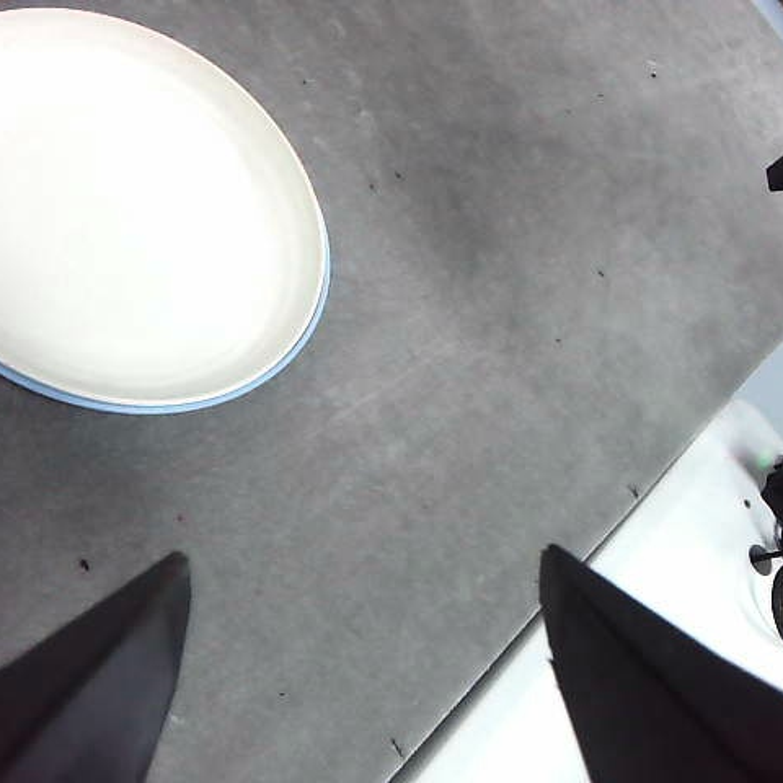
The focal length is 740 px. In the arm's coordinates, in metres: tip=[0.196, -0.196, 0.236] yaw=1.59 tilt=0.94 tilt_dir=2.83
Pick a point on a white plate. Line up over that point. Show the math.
White plate: pixel (97, 203)
Where the gripper would land: (155, 714)
Gap right in the picture: about -0.063 m
Gap up in the picture: about 0.227 m
Picture right, in the arm's axes = (cos(yaw), sin(yaw)) = (cos(1.59), sin(1.59)) = (-0.019, 1.000)
Picture up, in the arm's axes = (-sin(yaw), cos(yaw)) = (-1.000, -0.019)
Move = gap right * picture right + gap up * picture up = -0.063 * (-0.019, 1.000) + 0.227 * (-1.000, -0.019) = (-0.226, -0.067) m
New position = tip + move = (0.196, -0.196) + (-0.226, -0.067) = (-0.030, -0.263) m
Distance to move = sqrt((-0.226)^2 + (-0.067)^2) = 0.236 m
Lined up to begin with (within 0.02 m)? 0.236 >= 0.02, so no
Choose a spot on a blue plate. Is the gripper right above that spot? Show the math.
Blue plate: pixel (129, 403)
Where the gripper would land: (155, 714)
Gap right in the picture: about -0.032 m
Gap up in the picture: about 0.121 m
Picture right, in the arm's axes = (cos(yaw), sin(yaw)) = (cos(1.59), sin(1.59)) = (-0.019, 1.000)
Picture up, in the arm's axes = (-sin(yaw), cos(yaw)) = (-1.000, -0.019)
Move = gap right * picture right + gap up * picture up = -0.032 * (-0.019, 1.000) + 0.121 * (-1.000, -0.019) = (-0.120, -0.034) m
New position = tip + move = (0.196, -0.196) + (-0.120, -0.034) = (0.076, -0.230) m
Distance to move = sqrt((-0.120)^2 + (-0.034)^2) = 0.125 m
Lined up (within 0.02 m)? 0.125 >= 0.02, so no
